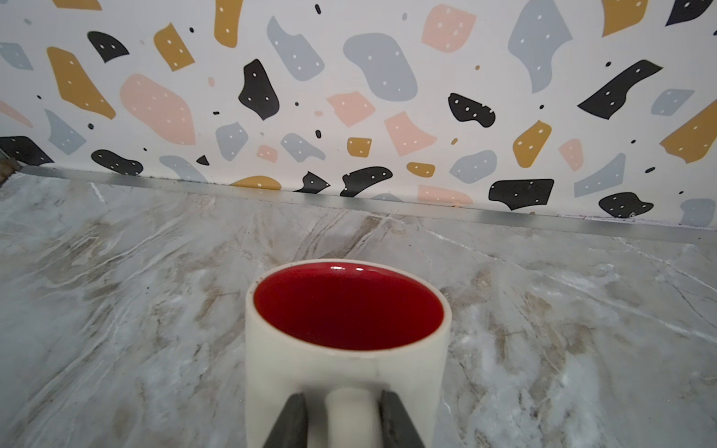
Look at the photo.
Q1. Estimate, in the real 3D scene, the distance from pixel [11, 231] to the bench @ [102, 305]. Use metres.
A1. About 0.121m apart.

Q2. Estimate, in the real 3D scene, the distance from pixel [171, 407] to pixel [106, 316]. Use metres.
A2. About 0.082m apart.

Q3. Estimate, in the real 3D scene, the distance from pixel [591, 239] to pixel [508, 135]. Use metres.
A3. About 0.113m apart.

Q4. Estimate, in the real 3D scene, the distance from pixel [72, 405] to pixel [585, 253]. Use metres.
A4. About 0.375m apart.

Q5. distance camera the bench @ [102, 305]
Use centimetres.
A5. Roughly 20.8cm.

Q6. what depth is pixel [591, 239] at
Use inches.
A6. 10.8in from the camera.

